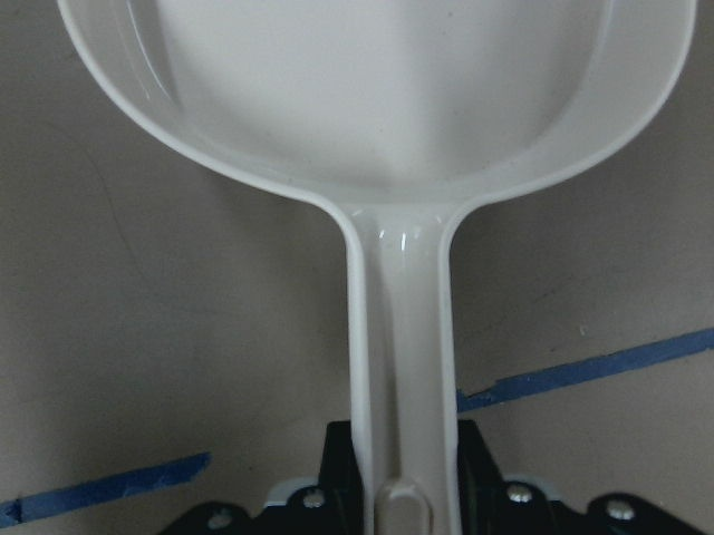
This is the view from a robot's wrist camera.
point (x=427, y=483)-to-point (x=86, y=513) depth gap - 62 mm.
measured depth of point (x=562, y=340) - 230 mm.
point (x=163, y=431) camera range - 211 mm.
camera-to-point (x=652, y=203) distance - 234 mm.
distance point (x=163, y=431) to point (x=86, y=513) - 44 mm.
